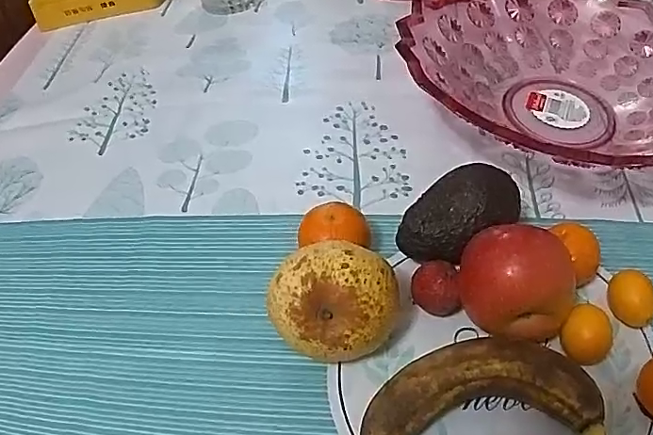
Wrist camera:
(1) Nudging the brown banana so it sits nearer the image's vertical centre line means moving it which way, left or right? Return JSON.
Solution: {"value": "left"}
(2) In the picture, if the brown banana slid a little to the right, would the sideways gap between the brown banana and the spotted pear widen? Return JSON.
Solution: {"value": "yes"}
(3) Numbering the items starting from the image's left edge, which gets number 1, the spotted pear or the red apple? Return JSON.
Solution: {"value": "the spotted pear"}
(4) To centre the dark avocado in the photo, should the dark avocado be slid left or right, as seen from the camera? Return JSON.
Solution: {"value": "left"}
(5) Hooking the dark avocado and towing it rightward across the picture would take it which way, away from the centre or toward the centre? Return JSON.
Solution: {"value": "away from the centre"}
